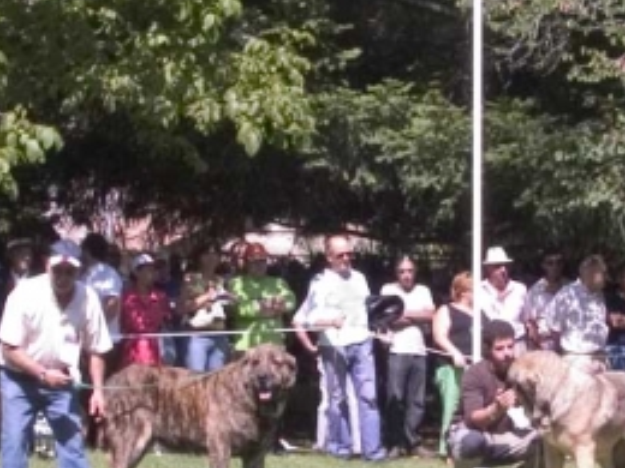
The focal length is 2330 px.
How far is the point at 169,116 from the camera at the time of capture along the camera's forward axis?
63.0 feet

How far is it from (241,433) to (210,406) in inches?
10.6

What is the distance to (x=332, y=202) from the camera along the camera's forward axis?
924 inches

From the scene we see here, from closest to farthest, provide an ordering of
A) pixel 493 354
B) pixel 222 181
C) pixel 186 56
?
pixel 493 354 < pixel 186 56 < pixel 222 181

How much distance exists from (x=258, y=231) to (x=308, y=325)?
392 centimetres

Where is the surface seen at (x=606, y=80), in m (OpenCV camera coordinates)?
(2.78, -1.45, 21.90)

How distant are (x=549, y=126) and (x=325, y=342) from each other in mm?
3142

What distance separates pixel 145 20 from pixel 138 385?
5321 mm

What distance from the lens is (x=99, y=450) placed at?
66.7 ft

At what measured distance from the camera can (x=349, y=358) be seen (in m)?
20.6

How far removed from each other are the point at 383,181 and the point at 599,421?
284 inches

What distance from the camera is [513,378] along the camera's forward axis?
50.1 feet

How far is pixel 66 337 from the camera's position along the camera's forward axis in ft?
47.1

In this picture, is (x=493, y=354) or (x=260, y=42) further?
(x=260, y=42)

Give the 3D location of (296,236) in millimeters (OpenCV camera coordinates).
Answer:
(-165, 25, 24668)

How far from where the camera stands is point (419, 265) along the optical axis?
79.1 ft

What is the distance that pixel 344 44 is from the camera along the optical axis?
22.9m

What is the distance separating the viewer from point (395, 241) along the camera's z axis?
78.1ft

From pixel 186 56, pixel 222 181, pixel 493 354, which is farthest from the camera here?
pixel 222 181

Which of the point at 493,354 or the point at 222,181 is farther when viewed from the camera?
the point at 222,181

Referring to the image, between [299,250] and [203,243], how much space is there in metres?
2.24

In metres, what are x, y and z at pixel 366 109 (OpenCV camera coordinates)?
(0.51, -1.17, 21.78)
